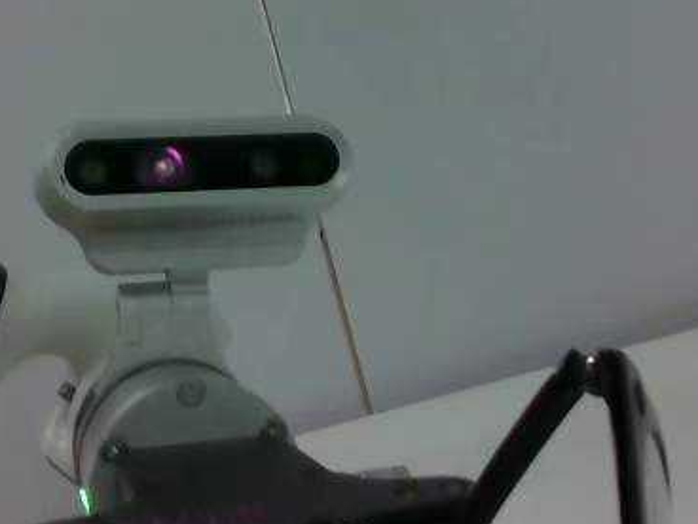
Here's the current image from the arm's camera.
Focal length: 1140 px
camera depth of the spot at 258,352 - 790 millimetres
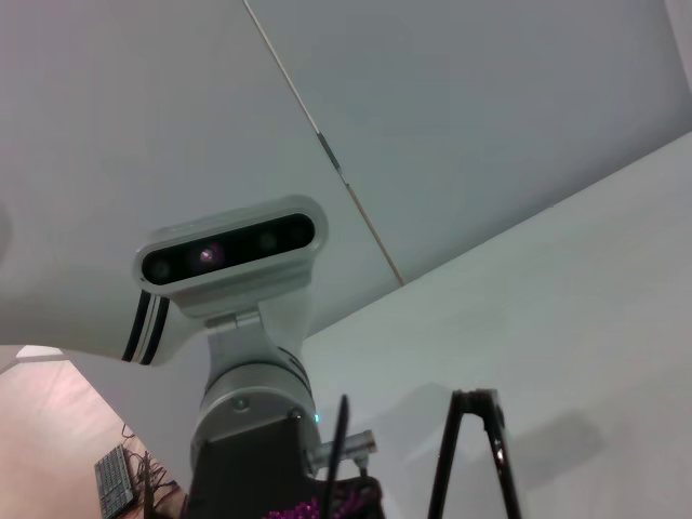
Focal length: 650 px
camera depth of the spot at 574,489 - 433 millimetres
